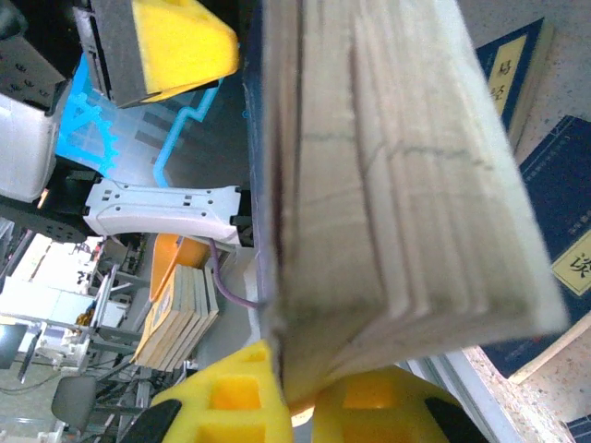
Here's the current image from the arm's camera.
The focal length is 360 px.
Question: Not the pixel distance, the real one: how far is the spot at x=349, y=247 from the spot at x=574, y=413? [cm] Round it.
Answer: 27 cm

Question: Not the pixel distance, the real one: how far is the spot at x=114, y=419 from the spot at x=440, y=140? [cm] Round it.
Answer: 392 cm

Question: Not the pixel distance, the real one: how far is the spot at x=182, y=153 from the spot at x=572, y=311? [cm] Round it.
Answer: 68 cm

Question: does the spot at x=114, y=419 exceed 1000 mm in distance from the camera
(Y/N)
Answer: Y

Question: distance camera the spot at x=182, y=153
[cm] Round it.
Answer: 74 cm

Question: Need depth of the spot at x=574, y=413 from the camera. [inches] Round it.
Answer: 9 in

